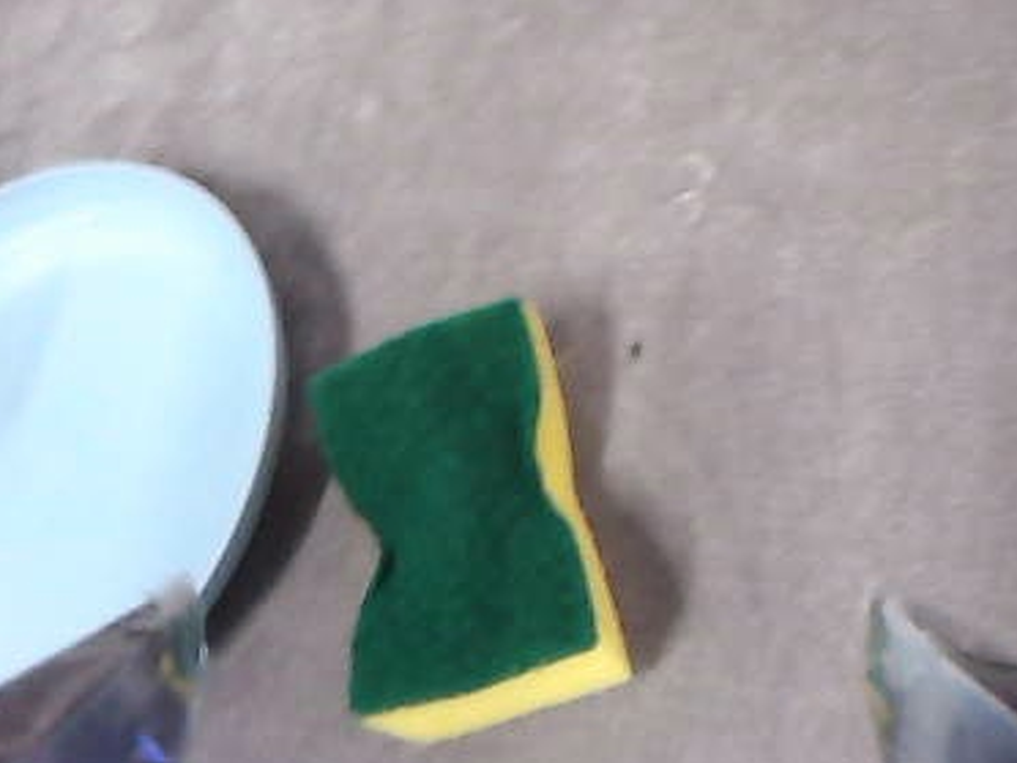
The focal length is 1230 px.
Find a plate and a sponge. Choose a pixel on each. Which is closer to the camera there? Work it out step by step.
Plate: pixel (80, 337), depth ≈ 43.9 cm
Sponge: pixel (487, 624), depth ≈ 29.0 cm
Compare the depths: 29.0 < 43.9
Answer: sponge
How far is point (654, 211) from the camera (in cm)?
35.6
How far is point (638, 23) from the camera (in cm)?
38.4
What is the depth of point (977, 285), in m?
0.306
